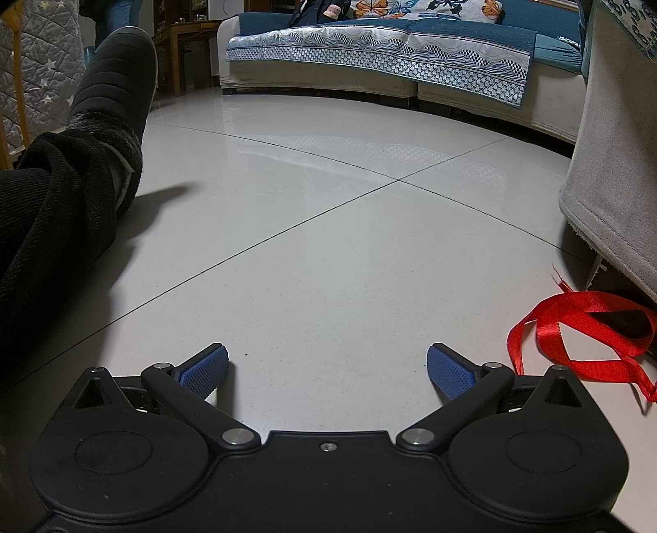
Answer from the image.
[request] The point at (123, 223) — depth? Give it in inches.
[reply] Its depth is about 11.2 in.
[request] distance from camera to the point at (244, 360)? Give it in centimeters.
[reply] Somewhere near 15.2 cm.
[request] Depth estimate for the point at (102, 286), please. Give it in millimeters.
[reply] Around 199 mm.
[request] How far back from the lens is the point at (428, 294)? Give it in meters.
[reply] I'd estimate 0.193 m.
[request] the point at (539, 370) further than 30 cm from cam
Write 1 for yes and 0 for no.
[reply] 0
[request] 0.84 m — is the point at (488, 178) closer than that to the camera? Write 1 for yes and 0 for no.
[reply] 1
